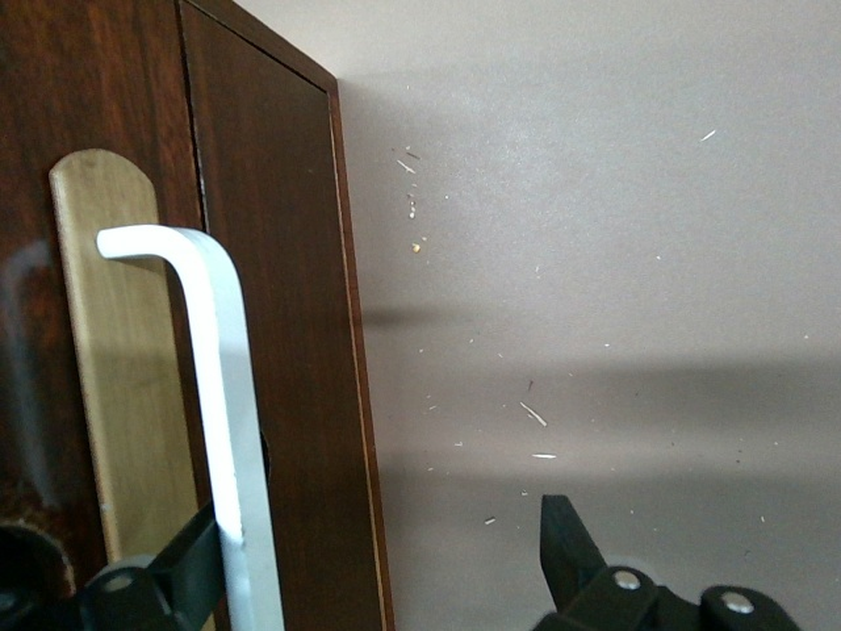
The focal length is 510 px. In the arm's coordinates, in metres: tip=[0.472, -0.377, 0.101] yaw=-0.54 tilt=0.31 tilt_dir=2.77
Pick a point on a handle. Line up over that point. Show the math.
Handle: at (222, 395)
Spot straight below the gripper: (468, 410)
Offset right in the picture ≈ -0.025 m
Offset up in the picture ≈ 0.051 m
Picture right, in the arm's axes = (cos(yaw), sin(yaw)) = (cos(-0.54), sin(-0.54)) = (0.858, -0.514)
Picture up, in the arm's axes = (-sin(yaw), cos(yaw)) = (0.514, 0.858)
Move = offset right × picture right + offset up × picture up = -0.025 × (0.858, -0.514) + 0.051 × (0.514, 0.858) = (0.005, 0.057) m
Target = tip + move = (0.472, -0.377) + (0.005, 0.057) = (0.477, -0.320) m
Length of the move = √(0.005² + 0.057²) = 0.057 m
Already lined up (within 0.02 m)? 0.057 ≥ 0.02, so no
